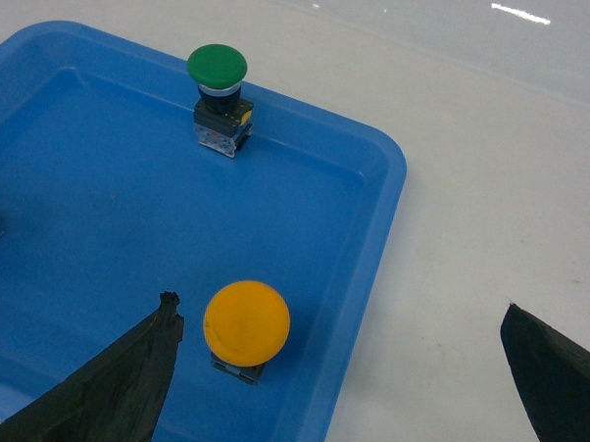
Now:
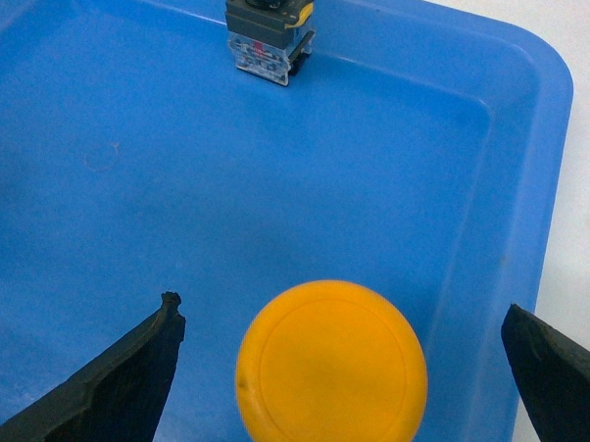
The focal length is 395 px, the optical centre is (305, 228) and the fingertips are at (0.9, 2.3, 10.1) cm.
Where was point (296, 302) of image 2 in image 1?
[233, 290]
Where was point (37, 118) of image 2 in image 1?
[54, 174]
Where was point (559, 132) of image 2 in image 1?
[394, 198]
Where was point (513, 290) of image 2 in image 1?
[357, 290]
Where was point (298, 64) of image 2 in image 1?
[241, 142]
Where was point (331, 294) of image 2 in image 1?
[250, 286]
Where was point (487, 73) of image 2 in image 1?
[361, 157]
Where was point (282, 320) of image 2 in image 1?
[226, 297]
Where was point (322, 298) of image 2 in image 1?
[245, 288]
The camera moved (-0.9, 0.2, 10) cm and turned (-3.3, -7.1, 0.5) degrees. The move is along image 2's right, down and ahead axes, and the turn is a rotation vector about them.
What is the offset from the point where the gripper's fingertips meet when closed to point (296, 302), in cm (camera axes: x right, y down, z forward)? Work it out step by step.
Match in image 1: (233, 290)
Lens distortion: small
Without the rotation = (233, 290) rotated by (3.3, 7.1, -0.5) degrees = (283, 267)
Parallax in y = 267 - 302 = -35 px
Pixels from centre = 267 - 228 = 39 px
Depth = (focal length * move down - pixels from centre * move ahead) / parallax = (395 * 0.2 - 39 * 10) / (-35) = (79 - 390) / (-35) = -311 / (-35) = 8.9 cm
Right of the camera = (x - centre x) * depth / focal length = (296 - 305) * 8.9 / 395 = -0.2 cm
Down from the camera = (y - centre y) * depth / focal length = (302 - 228) * 8.9 / 395 = 1.7 cm
From the fingertips = (right, down, depth) - fingertips = (-0.2, 1.7, 8.9) - (0.9, 2.3, 10.1) = (-1.1, -0.6, -1.2) cm
Would closing now pinch that exact spot? maybe
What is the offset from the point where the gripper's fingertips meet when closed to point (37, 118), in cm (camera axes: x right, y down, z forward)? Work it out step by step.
Match in image 1: (54, 174)
Lens distortion: small
Without the rotation = (54, 174) rotated by (3.3, 7.1, -0.5) degrees = (116, 157)
Parallax in x = 116 - 37 = 79 px
Pixels from centre = 116 - 305 = -189 px
Depth = (focal length * move right - pixels from centre * move ahead) / parallax = (395 * (-0.9) - (-189) * 10) / 79 = (-355.5 - (-1890)) / 79 = 1534.5 / 79 = 19.4 cm
Right of the camera = (x - centre x) * depth / focal length = (37 - 305) * 19.4 / 395 = -13.2 cm
Down from the camera = (y - centre y) * depth / focal length = (118 - 228) * 19.4 / 395 = -5.4 cm
From the fingertips = (right, down, depth) - fingertips = (-13.2, -5.4, 19.4) - (0.9, 2.3, 10.1) = (-14.1, -7.7, 9.3) cm
Would closing now pinch that exact spot? no
